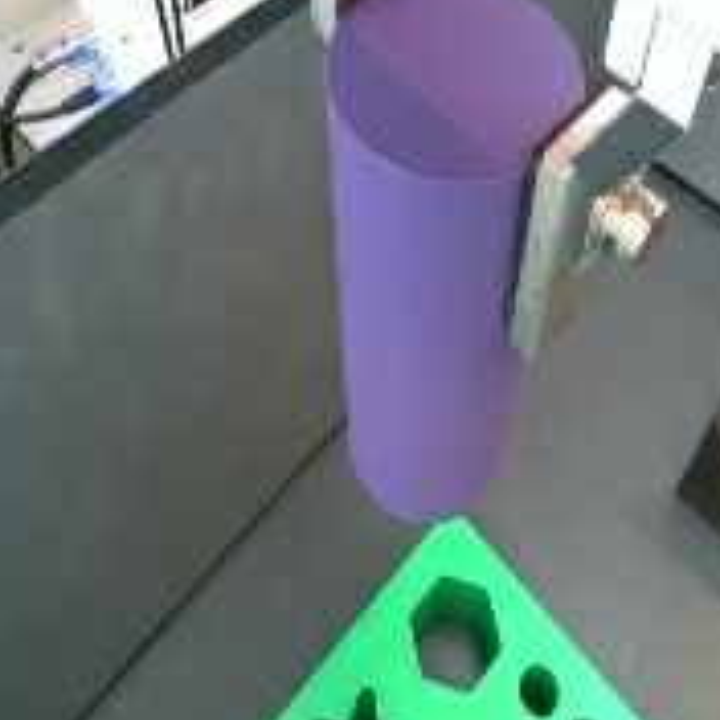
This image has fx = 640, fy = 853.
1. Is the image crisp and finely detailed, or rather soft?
The image is rather soft, with little fine detail.
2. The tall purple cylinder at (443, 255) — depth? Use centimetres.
12.3 cm
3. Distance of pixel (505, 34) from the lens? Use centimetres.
13.3 cm
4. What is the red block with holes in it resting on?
The block with holes is green, not red; it's on a dark grey surface.
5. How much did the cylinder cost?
Can't tell from the photo.
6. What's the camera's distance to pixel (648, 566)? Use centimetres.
42.7 cm
